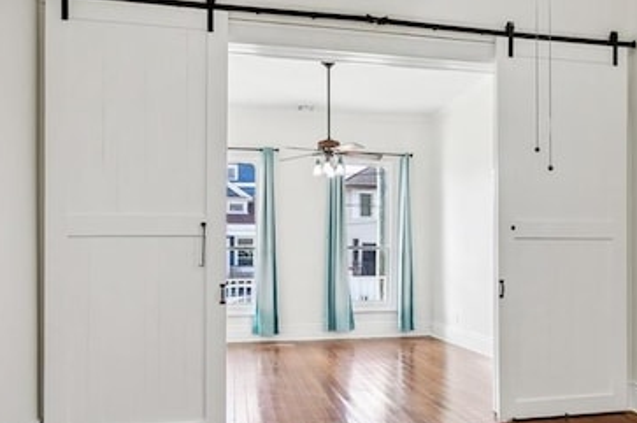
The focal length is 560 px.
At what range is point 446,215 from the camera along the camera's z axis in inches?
299

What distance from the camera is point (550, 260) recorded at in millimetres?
3789

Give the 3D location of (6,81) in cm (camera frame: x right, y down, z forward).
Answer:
(-155, -64, 303)

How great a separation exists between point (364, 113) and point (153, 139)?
4.86 m

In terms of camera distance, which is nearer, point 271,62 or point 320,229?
point 271,62

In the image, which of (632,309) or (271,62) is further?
(271,62)

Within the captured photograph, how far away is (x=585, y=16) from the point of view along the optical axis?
403cm

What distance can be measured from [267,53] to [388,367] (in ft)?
10.9

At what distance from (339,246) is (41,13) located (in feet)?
16.2

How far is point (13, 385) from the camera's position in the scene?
2935mm

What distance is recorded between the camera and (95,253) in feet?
11.1

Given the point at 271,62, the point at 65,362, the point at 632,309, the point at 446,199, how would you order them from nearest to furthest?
1. the point at 65,362
2. the point at 632,309
3. the point at 271,62
4. the point at 446,199

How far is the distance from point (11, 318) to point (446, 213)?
5.74 meters

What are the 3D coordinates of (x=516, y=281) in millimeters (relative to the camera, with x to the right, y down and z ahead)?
(1384, 490, 3740)

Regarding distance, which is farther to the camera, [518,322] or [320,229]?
[320,229]

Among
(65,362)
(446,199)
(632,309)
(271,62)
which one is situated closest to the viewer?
(65,362)

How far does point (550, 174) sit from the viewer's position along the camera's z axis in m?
3.84

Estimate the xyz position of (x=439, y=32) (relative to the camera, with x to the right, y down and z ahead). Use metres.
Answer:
(0.84, -1.22, 3.89)

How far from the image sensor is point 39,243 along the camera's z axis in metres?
3.35

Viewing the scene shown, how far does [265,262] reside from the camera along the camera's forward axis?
758cm

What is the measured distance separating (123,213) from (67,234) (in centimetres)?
33

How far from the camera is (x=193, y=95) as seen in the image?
3.55m

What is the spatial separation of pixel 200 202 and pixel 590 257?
2.70m
